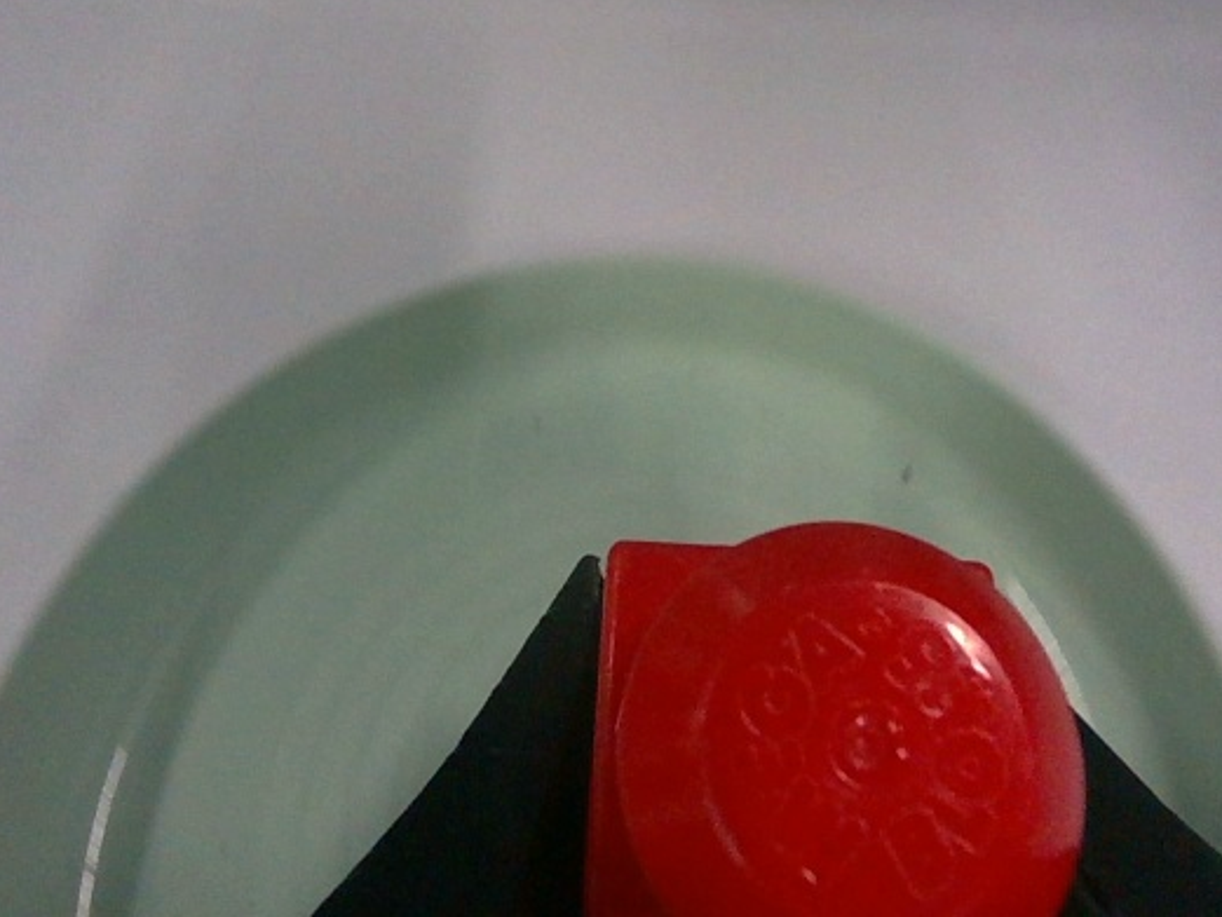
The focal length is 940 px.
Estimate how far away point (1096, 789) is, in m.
0.07
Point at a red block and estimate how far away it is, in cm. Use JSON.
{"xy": [840, 730], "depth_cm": 6.2}
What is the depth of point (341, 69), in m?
0.24
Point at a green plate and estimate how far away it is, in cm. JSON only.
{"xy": [371, 545], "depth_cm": 16.5}
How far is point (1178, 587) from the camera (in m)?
0.15
